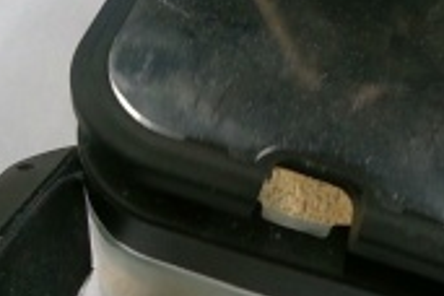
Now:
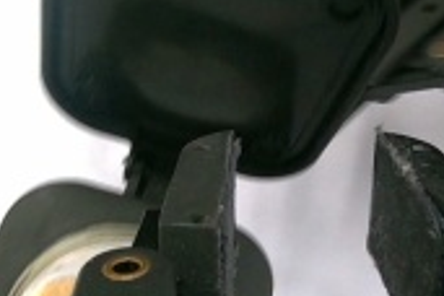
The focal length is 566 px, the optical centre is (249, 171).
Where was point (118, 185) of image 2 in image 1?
hidden
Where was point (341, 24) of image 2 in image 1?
moved
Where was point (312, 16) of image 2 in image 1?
moved
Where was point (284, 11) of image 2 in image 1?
moved
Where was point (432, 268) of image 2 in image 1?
on the gripper
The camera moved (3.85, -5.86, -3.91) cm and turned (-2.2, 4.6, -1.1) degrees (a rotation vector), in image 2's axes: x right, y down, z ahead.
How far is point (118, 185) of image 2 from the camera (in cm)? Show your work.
Match in image 1: hidden, so can't triangulate
Estimated depth ≈ 24.4 cm
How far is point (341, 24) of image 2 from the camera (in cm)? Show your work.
Match in image 1: it moved, so can't triangulate
Estimated depth ≈ 11.5 cm
